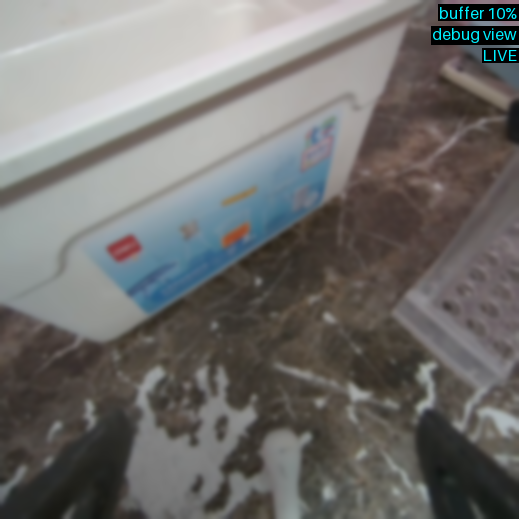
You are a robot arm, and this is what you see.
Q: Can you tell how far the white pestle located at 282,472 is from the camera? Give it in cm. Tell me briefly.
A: Close to 17.4 centimeters.
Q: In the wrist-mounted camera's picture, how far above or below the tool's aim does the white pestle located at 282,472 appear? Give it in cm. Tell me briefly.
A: Looks like 9.6 centimeters down.
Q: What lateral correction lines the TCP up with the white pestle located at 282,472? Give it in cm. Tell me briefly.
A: Maybe 0.8 centimeters to the right.
